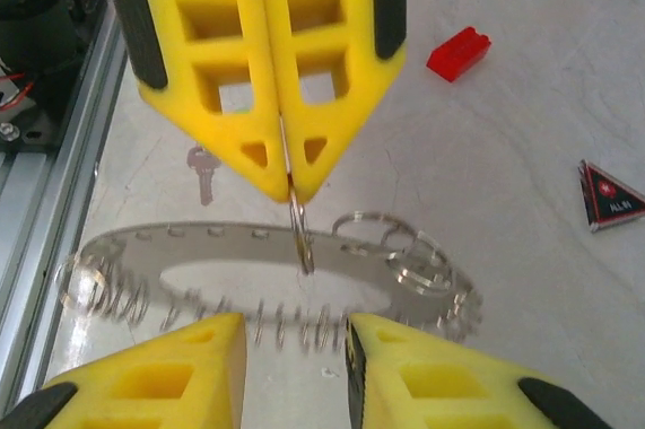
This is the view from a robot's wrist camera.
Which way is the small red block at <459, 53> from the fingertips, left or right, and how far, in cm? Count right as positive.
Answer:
16.1
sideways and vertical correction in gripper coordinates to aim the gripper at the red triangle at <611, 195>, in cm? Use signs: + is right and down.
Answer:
26.1, 10.6
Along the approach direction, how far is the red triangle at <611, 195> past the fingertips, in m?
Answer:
0.247
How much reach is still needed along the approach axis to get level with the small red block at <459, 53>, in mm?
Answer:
367
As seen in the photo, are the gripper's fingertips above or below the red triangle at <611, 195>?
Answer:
below
